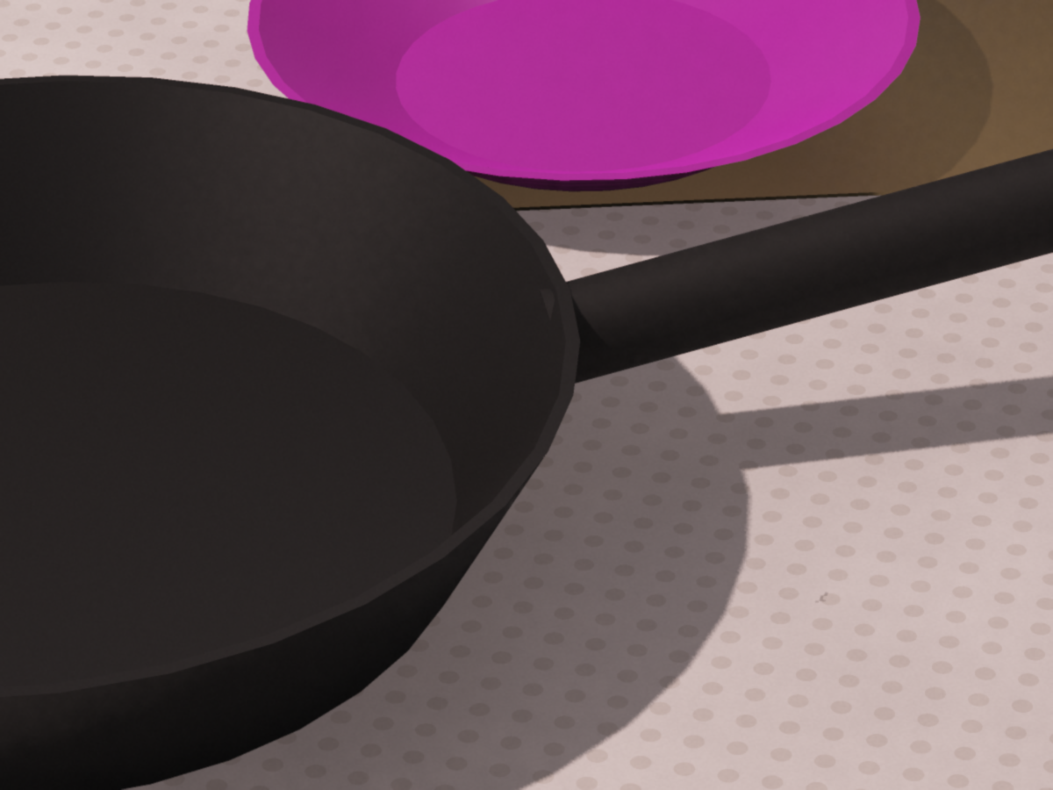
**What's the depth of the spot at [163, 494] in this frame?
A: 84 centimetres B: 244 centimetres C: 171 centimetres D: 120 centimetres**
A

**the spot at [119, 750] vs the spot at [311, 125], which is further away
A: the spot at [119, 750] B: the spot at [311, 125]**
B

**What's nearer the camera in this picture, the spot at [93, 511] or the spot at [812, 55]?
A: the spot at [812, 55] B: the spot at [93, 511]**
B

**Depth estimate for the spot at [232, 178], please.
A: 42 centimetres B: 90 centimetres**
B

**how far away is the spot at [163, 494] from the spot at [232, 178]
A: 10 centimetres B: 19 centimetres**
A

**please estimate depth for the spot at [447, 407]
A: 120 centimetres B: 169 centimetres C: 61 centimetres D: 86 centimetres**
D

